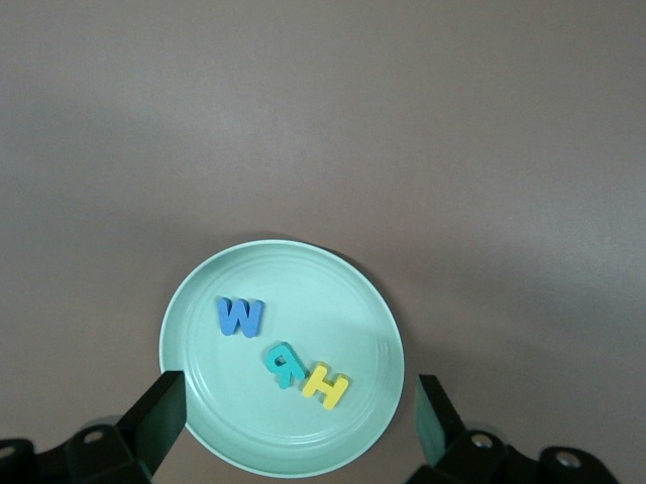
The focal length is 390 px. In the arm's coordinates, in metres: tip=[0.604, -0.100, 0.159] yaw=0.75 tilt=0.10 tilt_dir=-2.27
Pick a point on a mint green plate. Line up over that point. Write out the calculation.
Mint green plate: at (324, 308)
Where the gripper would land: (333, 302)
Error right in the picture ≈ -0.008 m
Error up in the picture ≈ -0.005 m
Picture right, in the arm's axes = (cos(yaw), sin(yaw)) = (cos(0.75), sin(0.75)) = (0.732, 0.682)
Picture up, in the arm's axes = (-sin(yaw), cos(yaw)) = (-0.682, 0.732)
Move = error right × picture right + error up × picture up = -0.008 × (0.732, 0.682) + (-0.005) × (-0.682, 0.732) = (-0.002, -0.009) m
Goal = tip + move = (0.604, -0.100) + (-0.002, -0.009) = (0.602, -0.109) m
Length of the move = √((-0.002)² + (-0.009)²) = 0.009 m
Lined up already (within 0.02 m)? 0.009 < 0.02, so yes
